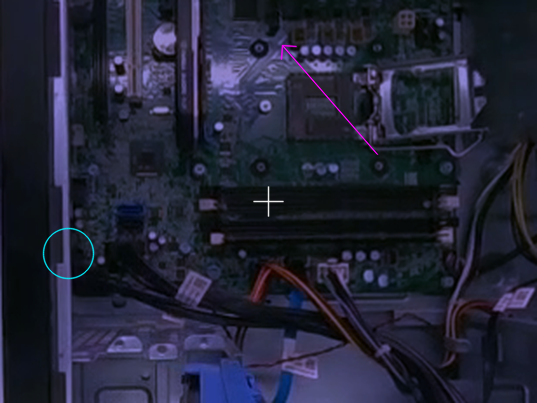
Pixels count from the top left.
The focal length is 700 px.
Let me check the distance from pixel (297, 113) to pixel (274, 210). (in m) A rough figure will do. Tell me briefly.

0.06 m or so.

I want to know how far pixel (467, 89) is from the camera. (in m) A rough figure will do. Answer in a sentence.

It's roughly 0.44 m from the lens.

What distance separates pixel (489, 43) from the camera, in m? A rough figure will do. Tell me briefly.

Estimated at 0.44 m.

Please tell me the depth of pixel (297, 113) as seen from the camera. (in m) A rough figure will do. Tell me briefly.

0.45 m.

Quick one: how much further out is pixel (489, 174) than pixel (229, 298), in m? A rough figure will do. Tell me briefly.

0.10 m farther.

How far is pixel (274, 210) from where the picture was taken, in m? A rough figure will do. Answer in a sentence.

I'd say 0.43 m.

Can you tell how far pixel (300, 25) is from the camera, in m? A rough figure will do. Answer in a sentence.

It's 0.45 m away.

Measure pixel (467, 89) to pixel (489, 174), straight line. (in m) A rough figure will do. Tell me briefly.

Close to 0.06 m.

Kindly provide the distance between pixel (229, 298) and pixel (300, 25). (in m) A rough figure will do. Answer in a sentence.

That's roughly 0.19 m.

